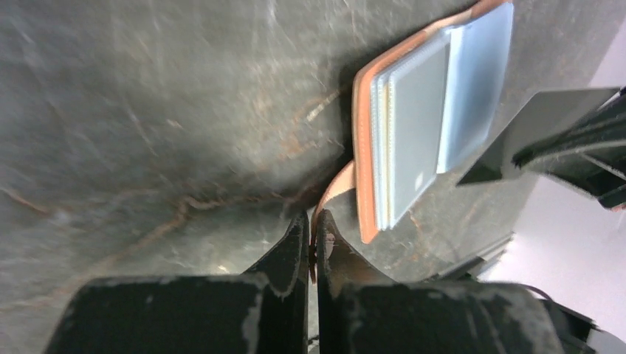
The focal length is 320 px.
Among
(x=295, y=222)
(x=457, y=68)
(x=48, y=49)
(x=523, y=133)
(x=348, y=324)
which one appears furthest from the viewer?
(x=523, y=133)

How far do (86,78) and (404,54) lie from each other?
0.401ft

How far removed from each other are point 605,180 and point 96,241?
0.988 ft

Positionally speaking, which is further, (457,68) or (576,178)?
(576,178)

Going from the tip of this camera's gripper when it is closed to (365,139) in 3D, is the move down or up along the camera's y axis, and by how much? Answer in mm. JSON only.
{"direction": "up", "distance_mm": 36}

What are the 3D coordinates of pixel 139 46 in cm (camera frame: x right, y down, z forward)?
(-4.6, -3.4, 8.2)

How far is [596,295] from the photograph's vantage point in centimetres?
57.0

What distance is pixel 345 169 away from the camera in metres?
0.158

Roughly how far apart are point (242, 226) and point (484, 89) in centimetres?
18.0

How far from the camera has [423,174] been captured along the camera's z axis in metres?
0.195

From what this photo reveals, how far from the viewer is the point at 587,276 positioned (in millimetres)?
578

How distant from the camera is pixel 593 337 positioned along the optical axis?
1.109ft

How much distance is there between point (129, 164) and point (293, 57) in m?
0.065

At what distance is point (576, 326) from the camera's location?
0.350 meters

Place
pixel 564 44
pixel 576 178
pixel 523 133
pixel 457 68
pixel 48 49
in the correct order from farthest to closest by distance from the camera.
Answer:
pixel 564 44 > pixel 576 178 > pixel 523 133 > pixel 457 68 > pixel 48 49

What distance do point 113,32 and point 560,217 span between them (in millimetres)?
736

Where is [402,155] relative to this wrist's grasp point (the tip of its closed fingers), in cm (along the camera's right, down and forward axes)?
(4.6, -3.0, 1.5)

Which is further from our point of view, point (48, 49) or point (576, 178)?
point (576, 178)

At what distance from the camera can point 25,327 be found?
92 mm

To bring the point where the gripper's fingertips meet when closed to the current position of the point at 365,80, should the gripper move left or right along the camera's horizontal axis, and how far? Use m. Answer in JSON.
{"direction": "right", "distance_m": 0.022}

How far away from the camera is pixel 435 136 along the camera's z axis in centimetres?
18.9

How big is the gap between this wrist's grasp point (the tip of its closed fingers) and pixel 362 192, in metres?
0.031

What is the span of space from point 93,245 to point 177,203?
2.6 centimetres

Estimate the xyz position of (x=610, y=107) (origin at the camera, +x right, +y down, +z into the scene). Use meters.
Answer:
(0.183, -0.044, 0.199)

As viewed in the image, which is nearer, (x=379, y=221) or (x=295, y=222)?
(x=295, y=222)

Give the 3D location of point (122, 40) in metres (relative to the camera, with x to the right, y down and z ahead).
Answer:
(-0.049, -0.034, 0.079)

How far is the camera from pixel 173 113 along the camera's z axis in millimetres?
95
